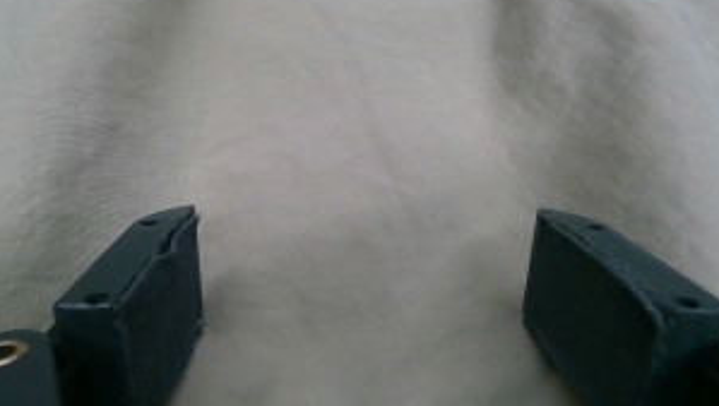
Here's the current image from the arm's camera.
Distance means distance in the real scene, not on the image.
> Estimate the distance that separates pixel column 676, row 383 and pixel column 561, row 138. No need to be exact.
They're about 6 cm apart.
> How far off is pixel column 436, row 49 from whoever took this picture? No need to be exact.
14 cm from the camera.
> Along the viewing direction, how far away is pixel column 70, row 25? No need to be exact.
About 13 cm from the camera.
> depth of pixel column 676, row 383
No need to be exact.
Roughly 7 cm.
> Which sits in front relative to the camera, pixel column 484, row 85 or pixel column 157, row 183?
The closer one is pixel column 157, row 183.
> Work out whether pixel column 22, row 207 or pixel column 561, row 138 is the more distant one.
Pixel column 561, row 138, I'd say.
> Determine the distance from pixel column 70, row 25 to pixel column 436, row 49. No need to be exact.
About 10 cm.
